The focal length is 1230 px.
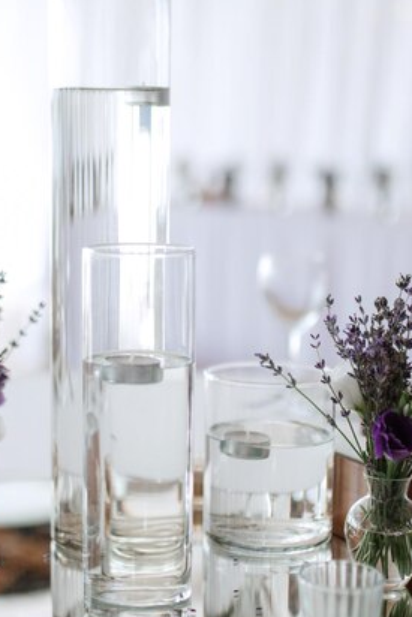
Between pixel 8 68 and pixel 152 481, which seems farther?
pixel 8 68

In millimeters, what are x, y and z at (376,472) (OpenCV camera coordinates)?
(133, 128, 951)

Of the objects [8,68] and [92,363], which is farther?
[8,68]

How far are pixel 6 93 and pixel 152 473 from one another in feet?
20.0

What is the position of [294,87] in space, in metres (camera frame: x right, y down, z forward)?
(0.43, -1.07, 5.98)

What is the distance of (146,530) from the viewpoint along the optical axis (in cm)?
89

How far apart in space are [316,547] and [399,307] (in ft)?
0.83

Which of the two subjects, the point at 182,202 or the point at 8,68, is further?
the point at 8,68

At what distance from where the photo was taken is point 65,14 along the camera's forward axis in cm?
101

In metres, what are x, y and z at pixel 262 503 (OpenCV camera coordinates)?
(0.05, 0.17, 1.04)

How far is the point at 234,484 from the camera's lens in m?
1.04

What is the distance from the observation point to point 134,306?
0.88 metres

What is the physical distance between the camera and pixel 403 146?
569 cm

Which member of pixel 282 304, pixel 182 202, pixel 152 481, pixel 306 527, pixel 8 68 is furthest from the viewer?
pixel 8 68

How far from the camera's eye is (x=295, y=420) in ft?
3.52

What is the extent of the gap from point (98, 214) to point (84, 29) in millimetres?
150

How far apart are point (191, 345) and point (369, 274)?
11.6 feet

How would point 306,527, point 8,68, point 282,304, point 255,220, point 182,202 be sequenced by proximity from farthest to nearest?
point 8,68, point 182,202, point 255,220, point 282,304, point 306,527

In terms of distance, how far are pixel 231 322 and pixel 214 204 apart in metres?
0.92

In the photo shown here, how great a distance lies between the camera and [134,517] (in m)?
0.89

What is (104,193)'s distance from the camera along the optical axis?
102 centimetres

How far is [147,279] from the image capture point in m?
0.89

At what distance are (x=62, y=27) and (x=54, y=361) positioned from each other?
276 millimetres
